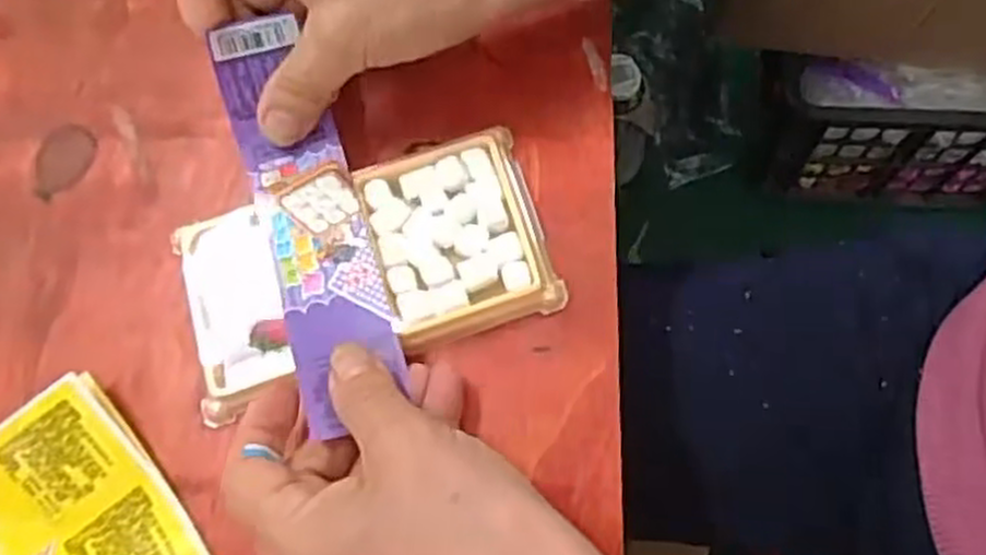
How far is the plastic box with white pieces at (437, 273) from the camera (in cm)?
32.5
